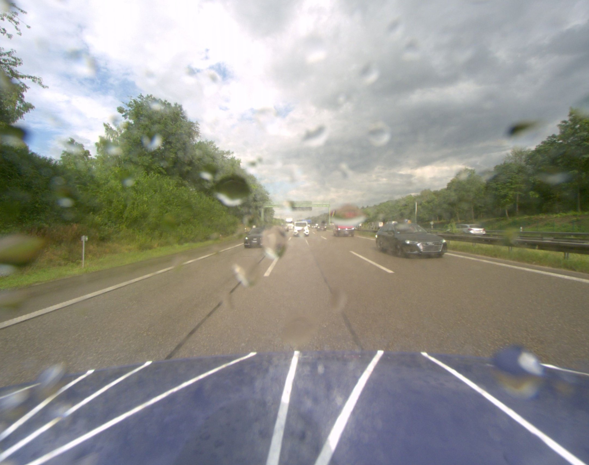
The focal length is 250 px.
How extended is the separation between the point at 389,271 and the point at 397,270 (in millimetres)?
324

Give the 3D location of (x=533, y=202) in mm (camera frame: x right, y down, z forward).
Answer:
(65003, -8200, 66092)

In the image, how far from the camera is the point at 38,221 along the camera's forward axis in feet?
39.9

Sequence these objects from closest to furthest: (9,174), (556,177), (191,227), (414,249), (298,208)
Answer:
1. (414,249)
2. (9,174)
3. (191,227)
4. (556,177)
5. (298,208)

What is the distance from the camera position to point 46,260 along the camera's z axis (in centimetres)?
1107

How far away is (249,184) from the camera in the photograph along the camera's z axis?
186 ft

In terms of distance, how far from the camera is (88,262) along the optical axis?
12847mm

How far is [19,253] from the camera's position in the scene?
10.3 m

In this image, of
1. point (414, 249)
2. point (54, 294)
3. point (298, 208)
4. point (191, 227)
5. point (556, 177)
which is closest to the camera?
point (54, 294)

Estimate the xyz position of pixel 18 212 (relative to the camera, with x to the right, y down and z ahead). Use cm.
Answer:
(-1336, -98, 1212)

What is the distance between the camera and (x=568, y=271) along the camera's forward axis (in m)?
6.89

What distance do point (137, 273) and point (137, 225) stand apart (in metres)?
10.9

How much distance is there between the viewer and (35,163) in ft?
50.9

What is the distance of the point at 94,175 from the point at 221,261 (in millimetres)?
15169

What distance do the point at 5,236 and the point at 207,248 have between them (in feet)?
34.8

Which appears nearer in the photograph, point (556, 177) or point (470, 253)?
point (470, 253)

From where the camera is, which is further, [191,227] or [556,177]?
[556,177]

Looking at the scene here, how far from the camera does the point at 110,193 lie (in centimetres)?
1726

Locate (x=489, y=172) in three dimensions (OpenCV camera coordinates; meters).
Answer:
(39.08, -12.10, 48.84)

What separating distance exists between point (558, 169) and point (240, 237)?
56.5 meters

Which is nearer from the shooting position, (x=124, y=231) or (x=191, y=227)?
(x=124, y=231)

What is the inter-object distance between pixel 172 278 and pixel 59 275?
5054mm

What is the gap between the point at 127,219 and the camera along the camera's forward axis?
17809 millimetres
